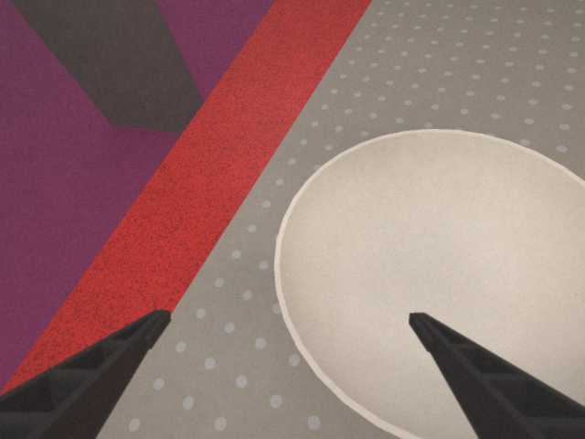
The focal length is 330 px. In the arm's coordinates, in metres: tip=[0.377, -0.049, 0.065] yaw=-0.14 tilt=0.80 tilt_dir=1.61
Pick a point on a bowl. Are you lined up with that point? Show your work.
Bowl: pixel (440, 257)
Spot straight below the gripper: (311, 350)
Error right in the picture: about 0.080 m
Error up in the picture: about 0.062 m
Picture right, in the arm's axes = (cos(yaw), sin(yaw)) = (cos(-0.14), sin(-0.14)) = (0.990, -0.140)
Picture up, in the arm's axes = (-sin(yaw), cos(yaw)) = (0.140, 0.990)
Move = error right * picture right + error up * picture up = 0.080 * (0.990, -0.140) + 0.062 * (0.140, 0.990) = (0.088, 0.050) m
Target = tip + move = (0.377, -0.049) + (0.088, 0.050) = (0.465, 0.001) m
Distance to move = sqrt(0.088^2 + 0.050^2) = 0.101 m
Lined up (within 0.02 m)? 0.101 >= 0.02, so no
